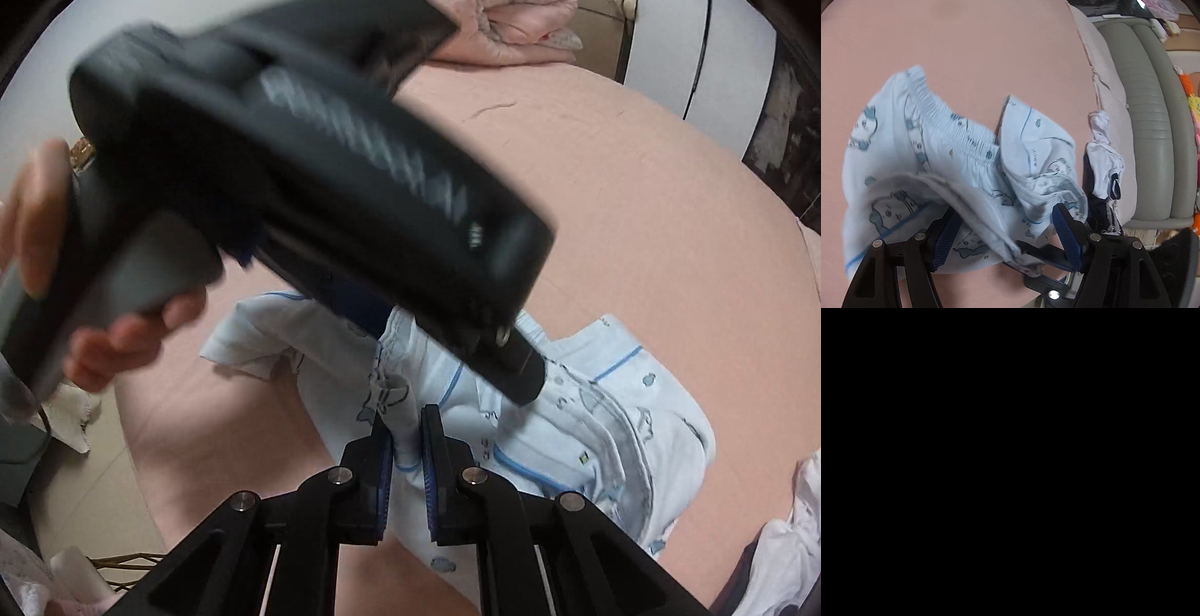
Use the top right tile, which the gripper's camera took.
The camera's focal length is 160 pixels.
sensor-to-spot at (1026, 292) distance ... 7.5 in
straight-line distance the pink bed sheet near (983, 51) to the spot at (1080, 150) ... 11.1 in
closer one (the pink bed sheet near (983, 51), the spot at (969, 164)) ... the spot at (969, 164)
